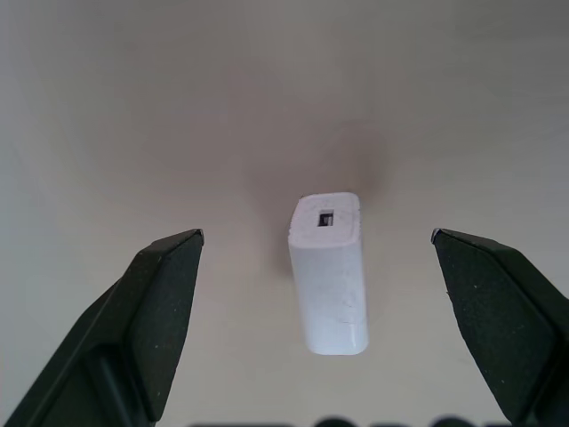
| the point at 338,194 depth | 12 centimetres |
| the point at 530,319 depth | 6 centimetres |
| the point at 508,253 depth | 7 centimetres |
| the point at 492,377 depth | 7 centimetres |
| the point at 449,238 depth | 9 centimetres |
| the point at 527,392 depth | 6 centimetres |
